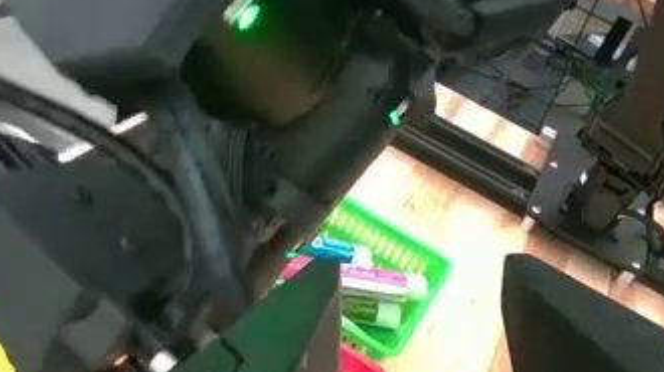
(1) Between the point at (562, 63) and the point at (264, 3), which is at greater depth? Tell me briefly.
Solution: The point at (562, 63) is deeper.
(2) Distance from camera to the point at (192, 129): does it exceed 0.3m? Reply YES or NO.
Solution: NO
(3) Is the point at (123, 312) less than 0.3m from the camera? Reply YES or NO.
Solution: YES
